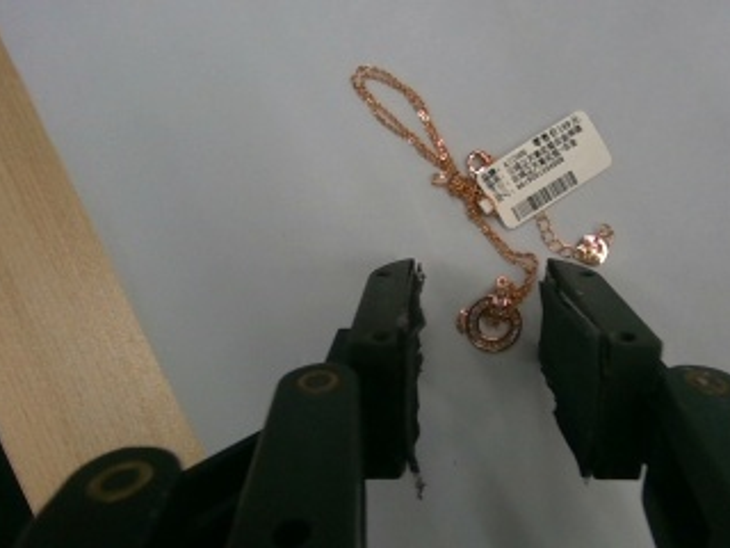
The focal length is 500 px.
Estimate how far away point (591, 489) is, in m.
0.111
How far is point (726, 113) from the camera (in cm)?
11.9
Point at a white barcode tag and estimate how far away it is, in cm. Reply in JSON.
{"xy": [562, 156], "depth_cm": 11.6}
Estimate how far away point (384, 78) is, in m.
0.119
